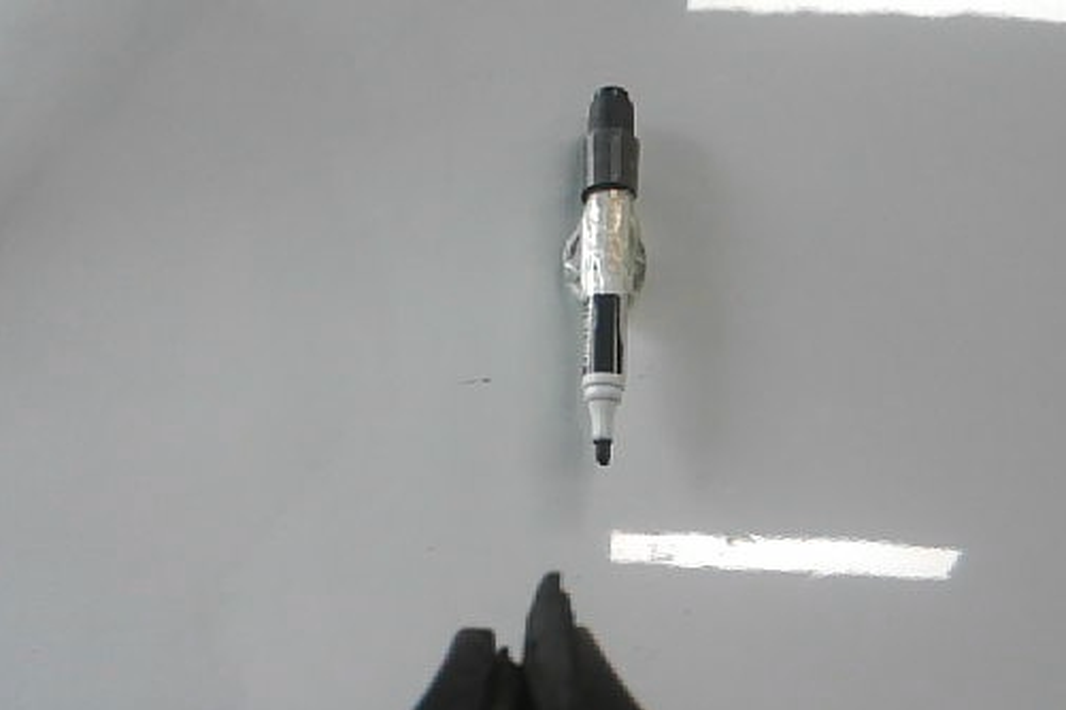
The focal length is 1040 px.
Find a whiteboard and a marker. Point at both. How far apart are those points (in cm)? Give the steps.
Whiteboard: at (162, 428), depth ≈ 37.2 cm
Marker: at (605, 277), depth ≈ 35.8 cm
Difference in the image plane ≈ 16.5 cm
Depth difference = 37.2 - 35.8 = 1.4 cm
Straight-line distance = √(difference in the image plane² + depth difference²) = √(16.5² + 1.4²) = 16.6 cm
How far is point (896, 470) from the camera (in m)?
0.370
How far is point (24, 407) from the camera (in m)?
0.373
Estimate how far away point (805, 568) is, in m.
0.364
